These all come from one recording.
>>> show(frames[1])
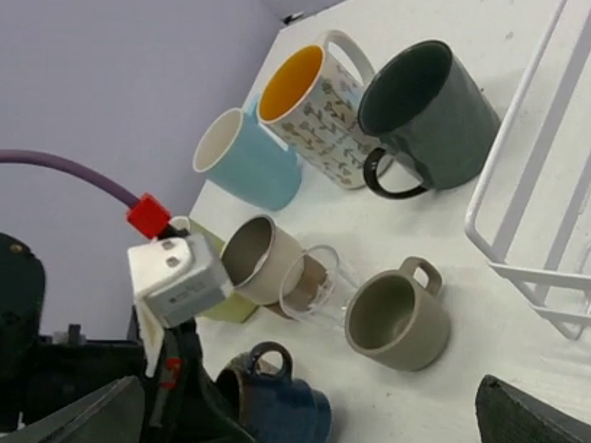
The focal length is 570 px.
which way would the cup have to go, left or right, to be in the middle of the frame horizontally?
left
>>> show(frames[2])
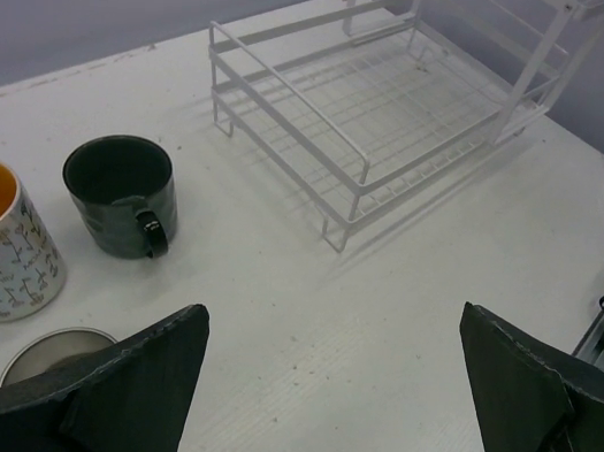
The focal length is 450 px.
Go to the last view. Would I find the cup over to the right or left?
left
